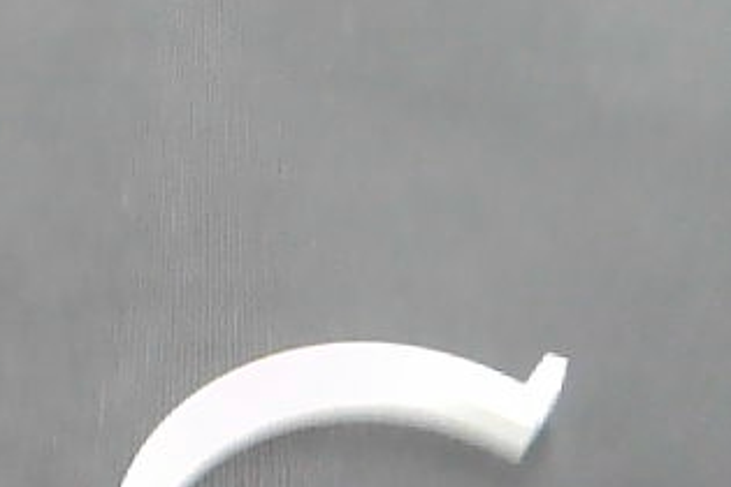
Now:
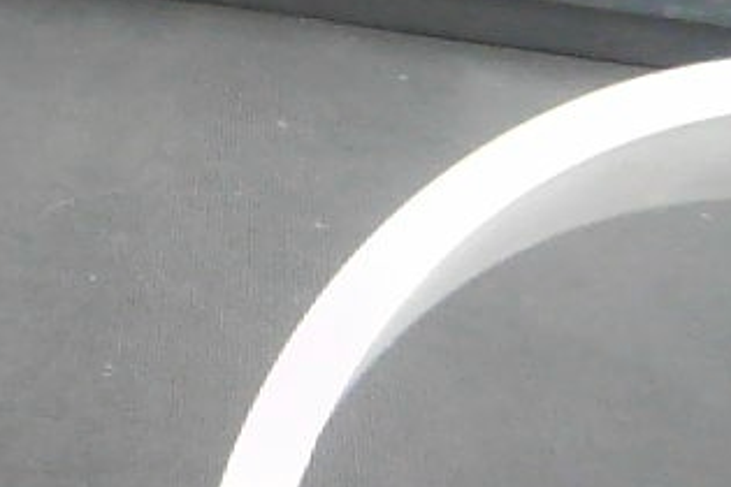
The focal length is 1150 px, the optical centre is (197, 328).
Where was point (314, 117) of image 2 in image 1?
out of view
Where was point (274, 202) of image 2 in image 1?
[297, 6]
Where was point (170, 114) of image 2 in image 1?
out of view
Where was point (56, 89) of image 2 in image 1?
out of view
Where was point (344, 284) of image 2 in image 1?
moved
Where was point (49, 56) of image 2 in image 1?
out of view
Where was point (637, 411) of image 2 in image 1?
[730, 183]
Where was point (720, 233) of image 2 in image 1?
out of view
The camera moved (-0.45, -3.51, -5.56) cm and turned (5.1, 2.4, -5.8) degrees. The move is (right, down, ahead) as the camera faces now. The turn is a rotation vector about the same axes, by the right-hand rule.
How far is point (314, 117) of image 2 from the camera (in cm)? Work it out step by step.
In image 1: out of view, so can't triangulate
Depth by eye ~ 75.9 cm
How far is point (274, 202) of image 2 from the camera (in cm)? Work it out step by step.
In image 1: (297, 6)
Lens distortion: small
With the camera's turn undone = (297, 6) rotated by (-5.1, -2.4, 5.8) degrees = (273, 124)
Disparity in y = 124 - 202 = -78 px
Pixels from centre = 124 - 328 = -204 px
Depth = (focal length * move down - pixels from centre * move ahead) / disparity = (1150 * (-3.51) - (-204) * (-5.56)) / (-78) = (-4036.5 - 1134.24) / (-78) = -5170.74 / (-78) = 66.3 cm
